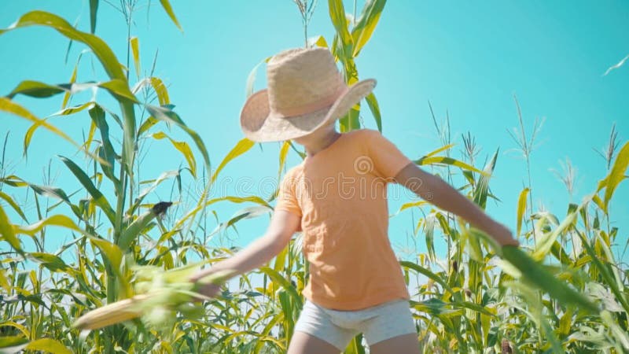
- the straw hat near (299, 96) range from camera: 156 cm
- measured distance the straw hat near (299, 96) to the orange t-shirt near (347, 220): 27 cm
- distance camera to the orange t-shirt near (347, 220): 151 cm
